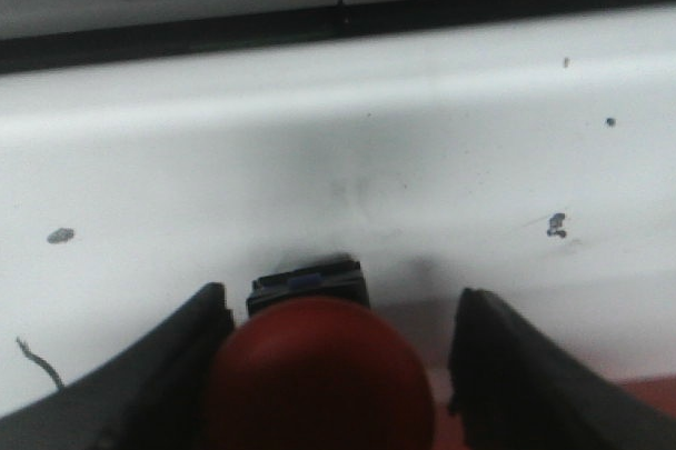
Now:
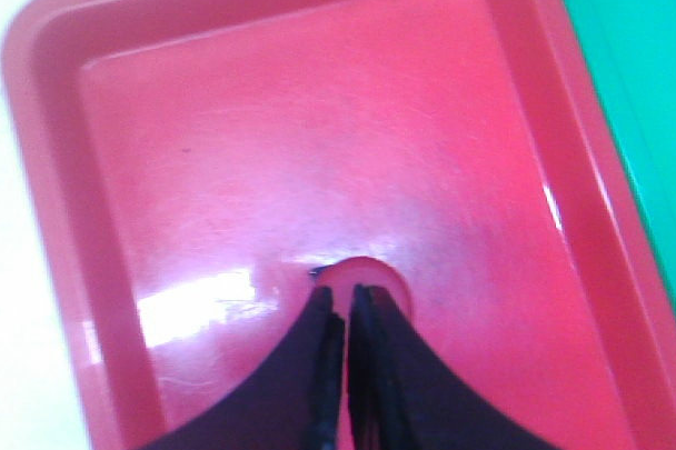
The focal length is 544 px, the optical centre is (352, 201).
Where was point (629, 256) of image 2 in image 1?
out of view
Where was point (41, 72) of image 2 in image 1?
out of view
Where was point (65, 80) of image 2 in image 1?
out of view
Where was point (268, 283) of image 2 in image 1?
out of view
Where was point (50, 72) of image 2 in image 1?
out of view
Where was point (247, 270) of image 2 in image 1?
out of view
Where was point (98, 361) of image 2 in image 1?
out of view
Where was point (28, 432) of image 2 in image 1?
out of view
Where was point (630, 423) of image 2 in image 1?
out of view
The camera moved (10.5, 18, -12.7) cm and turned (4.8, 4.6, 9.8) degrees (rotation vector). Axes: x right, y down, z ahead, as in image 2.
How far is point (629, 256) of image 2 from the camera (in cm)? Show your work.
Same point in image 1: out of view, so can't triangulate
Depth ≈ 25.3 cm
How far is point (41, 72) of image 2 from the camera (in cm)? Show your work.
Same point in image 1: out of view, so can't triangulate
Depth ≈ 24.9 cm
